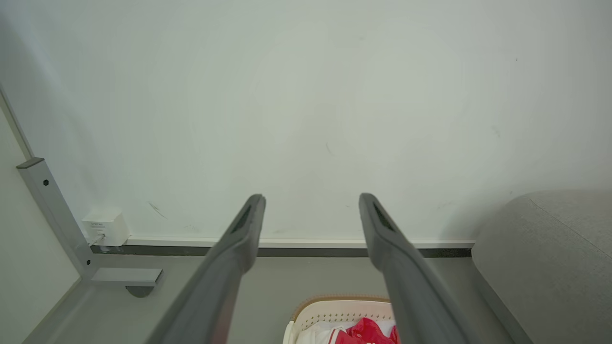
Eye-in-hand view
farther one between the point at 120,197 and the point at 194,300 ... the point at 120,197
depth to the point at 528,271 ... 473mm
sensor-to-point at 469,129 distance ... 581mm
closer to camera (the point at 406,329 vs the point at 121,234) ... the point at 406,329
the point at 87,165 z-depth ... 587mm
